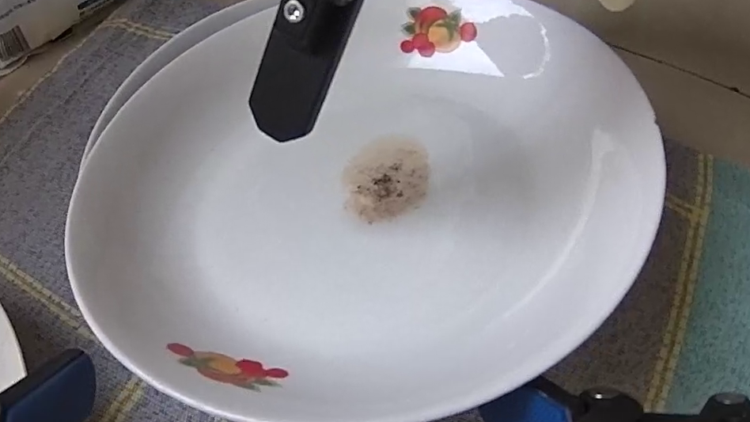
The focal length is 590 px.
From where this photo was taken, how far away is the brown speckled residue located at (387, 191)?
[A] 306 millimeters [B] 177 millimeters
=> B
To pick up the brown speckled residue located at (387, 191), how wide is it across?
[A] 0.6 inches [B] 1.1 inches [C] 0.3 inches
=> B
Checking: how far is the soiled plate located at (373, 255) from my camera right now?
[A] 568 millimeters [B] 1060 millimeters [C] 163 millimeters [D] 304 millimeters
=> C
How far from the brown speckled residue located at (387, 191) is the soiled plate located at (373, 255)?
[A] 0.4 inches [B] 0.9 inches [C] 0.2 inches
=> B
